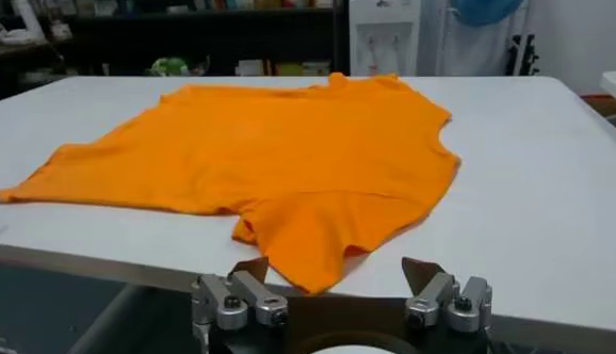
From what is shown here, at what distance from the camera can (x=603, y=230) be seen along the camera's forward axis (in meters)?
0.305

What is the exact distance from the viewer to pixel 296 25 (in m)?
1.908

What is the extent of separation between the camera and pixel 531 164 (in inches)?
16.05

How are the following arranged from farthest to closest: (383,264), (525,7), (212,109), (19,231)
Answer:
(525,7) → (212,109) → (19,231) → (383,264)

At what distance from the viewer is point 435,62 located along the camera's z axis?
72.69 inches

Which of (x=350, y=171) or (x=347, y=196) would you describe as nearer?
(x=347, y=196)

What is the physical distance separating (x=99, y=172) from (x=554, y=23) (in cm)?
201.2

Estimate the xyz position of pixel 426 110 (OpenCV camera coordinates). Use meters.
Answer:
(0.191, -0.107, 0.554)

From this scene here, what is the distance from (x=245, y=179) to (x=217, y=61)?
6.229 ft

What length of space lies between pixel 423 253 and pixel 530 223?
0.374ft

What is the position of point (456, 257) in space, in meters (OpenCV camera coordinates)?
(0.128, 0.069, 0.294)

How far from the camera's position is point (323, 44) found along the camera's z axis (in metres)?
1.920

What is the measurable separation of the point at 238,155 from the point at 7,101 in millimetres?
691

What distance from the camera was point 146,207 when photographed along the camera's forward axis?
388 mm

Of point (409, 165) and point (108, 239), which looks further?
point (409, 165)

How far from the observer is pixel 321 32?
189.6 cm

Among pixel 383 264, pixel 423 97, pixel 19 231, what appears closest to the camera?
pixel 383 264

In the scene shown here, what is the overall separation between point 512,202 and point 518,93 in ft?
1.158

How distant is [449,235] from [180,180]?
0.310m

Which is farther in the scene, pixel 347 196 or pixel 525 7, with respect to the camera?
pixel 525 7

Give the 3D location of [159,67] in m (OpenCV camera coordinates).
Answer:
(-0.823, -0.606, 1.966)

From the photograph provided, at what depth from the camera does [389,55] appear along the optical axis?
156.2 cm

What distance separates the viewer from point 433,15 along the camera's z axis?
1.744m
